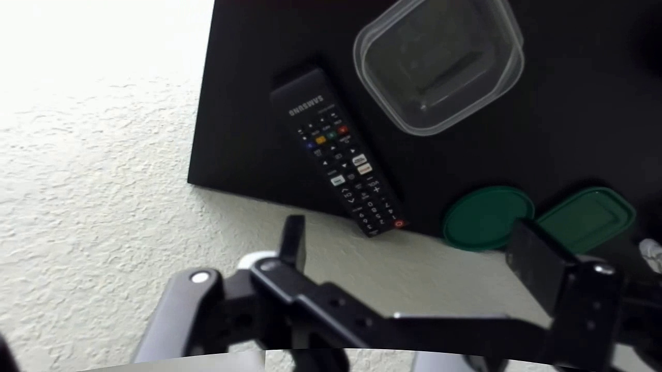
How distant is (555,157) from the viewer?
322mm

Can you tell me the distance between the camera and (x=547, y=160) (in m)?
0.324

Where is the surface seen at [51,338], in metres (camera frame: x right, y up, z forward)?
(-0.160, -0.086, 0.217)

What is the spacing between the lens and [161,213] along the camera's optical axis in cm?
29.7

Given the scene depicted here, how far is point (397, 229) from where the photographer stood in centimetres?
37.6

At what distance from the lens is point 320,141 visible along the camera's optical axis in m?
0.274

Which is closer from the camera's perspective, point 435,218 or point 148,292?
point 148,292

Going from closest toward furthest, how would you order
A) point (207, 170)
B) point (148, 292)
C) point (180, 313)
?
point (180, 313)
point (148, 292)
point (207, 170)

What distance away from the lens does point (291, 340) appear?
9.8cm

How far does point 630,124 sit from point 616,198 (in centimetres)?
8.3

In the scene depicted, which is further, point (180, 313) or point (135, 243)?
point (135, 243)

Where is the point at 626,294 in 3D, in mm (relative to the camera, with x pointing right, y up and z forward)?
(81, -30, 105)

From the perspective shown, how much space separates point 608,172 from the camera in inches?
13.26

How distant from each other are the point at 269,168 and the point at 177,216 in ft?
0.268

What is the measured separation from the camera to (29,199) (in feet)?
0.874

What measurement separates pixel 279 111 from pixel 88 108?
0.209 m

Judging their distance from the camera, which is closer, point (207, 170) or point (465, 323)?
point (465, 323)

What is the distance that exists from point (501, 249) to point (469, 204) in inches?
3.62

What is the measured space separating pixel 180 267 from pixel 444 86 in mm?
226

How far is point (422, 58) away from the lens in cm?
25.6

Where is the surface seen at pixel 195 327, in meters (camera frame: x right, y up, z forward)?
(-0.032, -0.032, 0.087)

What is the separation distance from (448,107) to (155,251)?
0.230 metres

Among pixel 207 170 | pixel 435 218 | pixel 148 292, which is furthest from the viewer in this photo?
pixel 435 218
